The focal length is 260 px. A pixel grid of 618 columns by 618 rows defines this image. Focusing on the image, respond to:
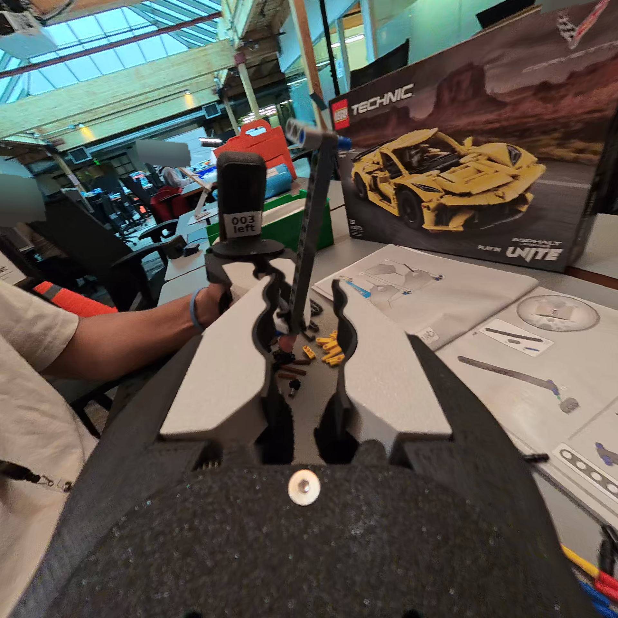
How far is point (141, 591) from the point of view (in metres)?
0.038

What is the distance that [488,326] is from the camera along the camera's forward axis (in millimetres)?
291

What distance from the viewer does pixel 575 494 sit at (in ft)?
0.551

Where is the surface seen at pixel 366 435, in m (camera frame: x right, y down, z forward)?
(0.015, 0.033, 0.068)

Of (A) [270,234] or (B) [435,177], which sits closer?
(B) [435,177]

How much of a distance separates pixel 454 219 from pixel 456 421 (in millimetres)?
415

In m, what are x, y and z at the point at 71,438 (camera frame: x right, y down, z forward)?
(-0.289, 0.157, 0.315)

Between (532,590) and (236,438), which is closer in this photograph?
(532,590)

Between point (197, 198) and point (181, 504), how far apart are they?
132.08 inches

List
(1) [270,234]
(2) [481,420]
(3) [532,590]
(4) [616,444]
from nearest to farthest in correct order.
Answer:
(3) [532,590]
(2) [481,420]
(4) [616,444]
(1) [270,234]

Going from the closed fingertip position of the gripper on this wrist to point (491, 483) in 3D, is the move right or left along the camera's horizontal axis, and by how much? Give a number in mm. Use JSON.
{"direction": "right", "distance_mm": 38}

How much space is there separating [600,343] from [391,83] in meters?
0.406

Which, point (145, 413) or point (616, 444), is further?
point (616, 444)

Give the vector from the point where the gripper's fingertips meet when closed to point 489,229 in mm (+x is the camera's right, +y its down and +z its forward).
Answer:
(256, -98, 213)

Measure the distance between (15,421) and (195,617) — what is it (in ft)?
1.277

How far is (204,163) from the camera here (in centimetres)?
412.6

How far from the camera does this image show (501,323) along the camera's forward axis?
289mm

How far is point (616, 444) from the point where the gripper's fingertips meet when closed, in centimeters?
24.4

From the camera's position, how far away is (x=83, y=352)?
0.371m

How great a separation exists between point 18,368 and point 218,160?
0.334 m

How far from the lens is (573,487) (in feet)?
0.559

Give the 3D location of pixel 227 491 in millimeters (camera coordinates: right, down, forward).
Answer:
(-15, 34, 49)

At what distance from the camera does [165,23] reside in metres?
4.996

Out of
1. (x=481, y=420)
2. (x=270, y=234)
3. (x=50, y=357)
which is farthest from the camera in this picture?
(x=270, y=234)

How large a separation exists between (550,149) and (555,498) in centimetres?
32.9

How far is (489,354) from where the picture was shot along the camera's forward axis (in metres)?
0.264

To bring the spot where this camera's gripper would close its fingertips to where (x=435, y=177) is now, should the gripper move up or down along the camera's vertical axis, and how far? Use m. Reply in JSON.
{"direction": "up", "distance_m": 0.181}
